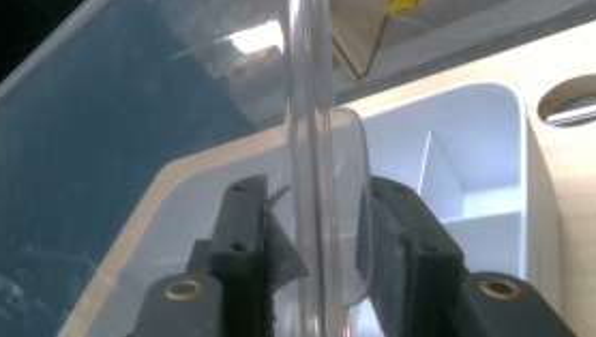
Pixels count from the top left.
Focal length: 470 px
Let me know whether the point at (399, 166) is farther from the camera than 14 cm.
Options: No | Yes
Yes
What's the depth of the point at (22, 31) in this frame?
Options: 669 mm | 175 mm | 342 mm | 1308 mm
1308 mm
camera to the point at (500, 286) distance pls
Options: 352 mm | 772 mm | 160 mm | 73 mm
73 mm
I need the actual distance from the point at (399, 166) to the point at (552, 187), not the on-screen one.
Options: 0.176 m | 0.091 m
0.091 m
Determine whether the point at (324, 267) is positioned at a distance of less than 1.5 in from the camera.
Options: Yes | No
No
